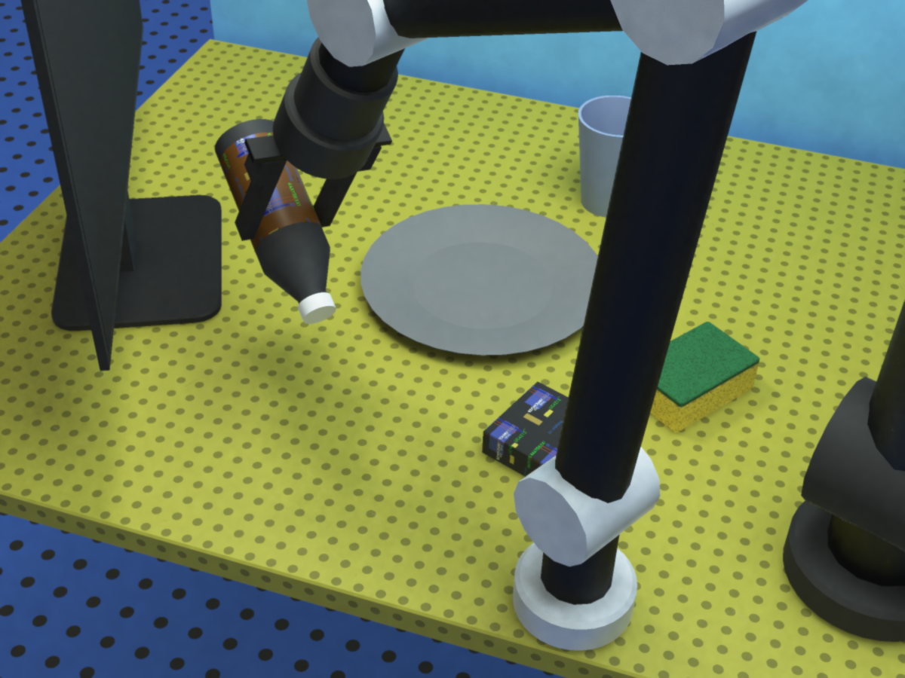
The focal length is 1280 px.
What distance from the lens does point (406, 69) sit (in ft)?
5.655

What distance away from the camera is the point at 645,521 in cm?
110.8

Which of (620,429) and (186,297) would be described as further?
(186,297)

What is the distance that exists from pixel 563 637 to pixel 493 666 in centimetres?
85.3

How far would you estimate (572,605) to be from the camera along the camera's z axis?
0.995m

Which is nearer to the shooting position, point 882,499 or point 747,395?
point 882,499

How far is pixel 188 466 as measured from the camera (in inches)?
45.11

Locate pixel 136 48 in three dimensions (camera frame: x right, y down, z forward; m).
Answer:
(-0.354, -0.326, 1.433)

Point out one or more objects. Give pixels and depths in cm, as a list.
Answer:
- plate (480, 279): 135.5 cm
- bottle (282, 226): 108.8 cm

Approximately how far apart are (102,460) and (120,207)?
0.238m

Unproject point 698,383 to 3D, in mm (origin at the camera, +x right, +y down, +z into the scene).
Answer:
(228, 41, 1186)

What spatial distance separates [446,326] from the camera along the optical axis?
4.234 ft

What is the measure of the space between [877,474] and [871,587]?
4.65 inches

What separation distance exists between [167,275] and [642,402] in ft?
2.156

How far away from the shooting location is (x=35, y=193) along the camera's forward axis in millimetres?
2677

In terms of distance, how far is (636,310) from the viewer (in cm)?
78.5

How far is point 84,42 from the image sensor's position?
3.451 feet

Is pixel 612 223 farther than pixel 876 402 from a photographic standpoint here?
No
